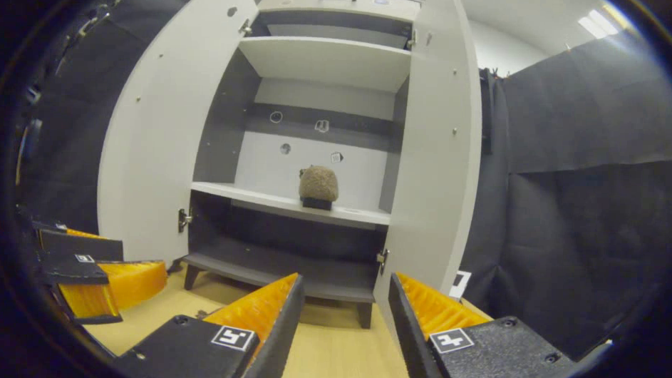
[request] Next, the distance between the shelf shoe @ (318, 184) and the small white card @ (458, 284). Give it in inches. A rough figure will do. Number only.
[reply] 23
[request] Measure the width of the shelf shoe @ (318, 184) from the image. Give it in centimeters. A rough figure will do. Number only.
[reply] 7
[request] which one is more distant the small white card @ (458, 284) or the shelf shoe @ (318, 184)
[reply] small white card
